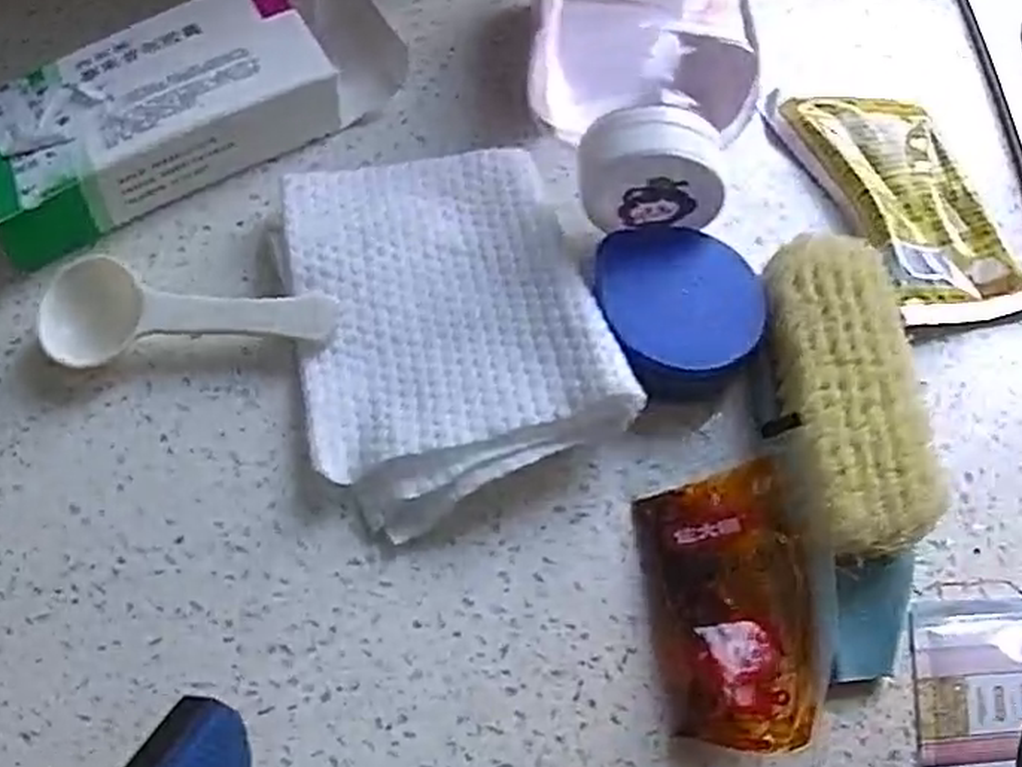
Prompt: If the blue lid were pushed directly toward the centre of the photo, which way would it move in the image, right or left?
Response: Left

Prompt: If the photo were cut vertically halfway between the yellow packet near <909, 191> and the pink bottle near <641, 27>, would the pink bottle near <641, 27> be on the left or right piece?
Response: Left

Prompt: If an outpainting tool extended the scene outward past the pale packet near <989, 703>, away from the blue lid, which border would grow, left or right?
Response: Right

Prompt: Scanning the image from left to right, is the pink bottle near <641, 27> passed before the pale packet near <989, 703>?
Response: Yes

